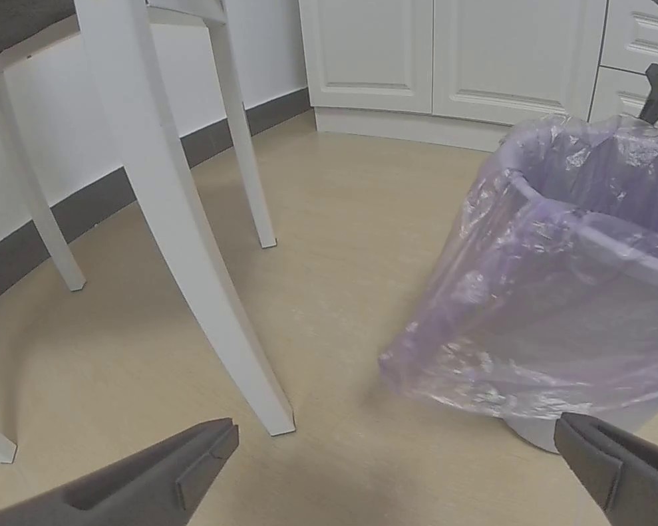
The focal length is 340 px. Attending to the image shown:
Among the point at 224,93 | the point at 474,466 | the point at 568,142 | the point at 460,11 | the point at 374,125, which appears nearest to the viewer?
the point at 568,142

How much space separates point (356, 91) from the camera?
918 mm

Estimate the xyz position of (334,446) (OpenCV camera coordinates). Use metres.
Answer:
(0.001, 0.177, 0.311)

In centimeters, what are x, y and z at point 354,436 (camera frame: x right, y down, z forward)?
(2.1, 16.9, 31.5)

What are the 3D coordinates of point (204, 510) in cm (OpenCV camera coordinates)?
(-12.2, 22.6, 27.4)

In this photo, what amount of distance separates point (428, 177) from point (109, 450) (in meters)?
0.735

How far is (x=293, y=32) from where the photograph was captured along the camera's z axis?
1.130m

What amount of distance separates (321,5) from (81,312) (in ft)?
3.009

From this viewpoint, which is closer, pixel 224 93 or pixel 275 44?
pixel 224 93

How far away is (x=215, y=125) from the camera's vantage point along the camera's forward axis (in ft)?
3.271

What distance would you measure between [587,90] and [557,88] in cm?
7.0

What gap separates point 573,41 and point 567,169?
0.599m

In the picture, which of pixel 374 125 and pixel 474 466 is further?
pixel 374 125

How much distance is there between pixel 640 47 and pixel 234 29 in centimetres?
108.9

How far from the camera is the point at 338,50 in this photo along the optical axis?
870 millimetres

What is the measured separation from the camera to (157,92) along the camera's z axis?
14.8 centimetres

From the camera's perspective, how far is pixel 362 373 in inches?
14.67

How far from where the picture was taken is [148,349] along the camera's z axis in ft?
1.447

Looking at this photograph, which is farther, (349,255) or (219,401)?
(349,255)

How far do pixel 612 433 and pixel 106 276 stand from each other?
71.1 cm

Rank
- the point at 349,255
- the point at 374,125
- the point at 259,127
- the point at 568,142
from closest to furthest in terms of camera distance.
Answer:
the point at 568,142 → the point at 349,255 → the point at 374,125 → the point at 259,127

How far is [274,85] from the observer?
3.767 feet

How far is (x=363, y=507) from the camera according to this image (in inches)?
10.25
